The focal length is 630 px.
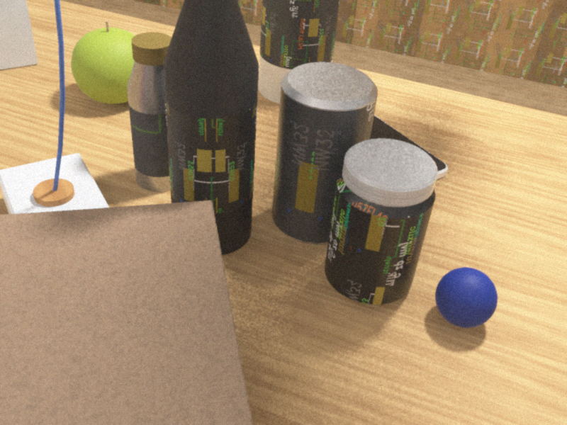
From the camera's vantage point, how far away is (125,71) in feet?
1.909

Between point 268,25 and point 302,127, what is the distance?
9.10 inches

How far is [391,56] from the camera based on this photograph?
280.3 cm

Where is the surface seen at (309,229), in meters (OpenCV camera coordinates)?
(0.019, 0.012, 0.462)

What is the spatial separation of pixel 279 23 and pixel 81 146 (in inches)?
8.59

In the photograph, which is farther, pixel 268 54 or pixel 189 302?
pixel 268 54

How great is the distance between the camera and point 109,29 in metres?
0.594

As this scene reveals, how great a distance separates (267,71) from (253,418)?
383 mm

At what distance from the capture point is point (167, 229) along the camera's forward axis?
382 mm

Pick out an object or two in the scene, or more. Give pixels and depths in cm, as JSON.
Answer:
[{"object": "bottle", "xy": [149, 111], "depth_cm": 46.8}, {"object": "can", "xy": [317, 143], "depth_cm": 41.7}, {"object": "ball", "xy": [466, 297], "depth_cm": 39.5}, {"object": "jar", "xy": [380, 220], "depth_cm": 37.8}]

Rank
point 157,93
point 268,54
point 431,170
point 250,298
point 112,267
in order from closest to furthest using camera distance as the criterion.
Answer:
point 112,267
point 431,170
point 250,298
point 157,93
point 268,54

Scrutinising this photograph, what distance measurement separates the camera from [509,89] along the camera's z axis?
103.07 inches

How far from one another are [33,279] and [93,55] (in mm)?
298

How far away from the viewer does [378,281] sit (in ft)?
1.342

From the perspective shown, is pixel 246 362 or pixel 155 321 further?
pixel 246 362

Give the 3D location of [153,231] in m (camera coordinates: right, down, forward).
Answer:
(-0.079, 0.011, 0.379)

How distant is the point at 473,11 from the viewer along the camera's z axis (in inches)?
103.00

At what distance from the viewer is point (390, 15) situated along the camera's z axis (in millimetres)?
2739
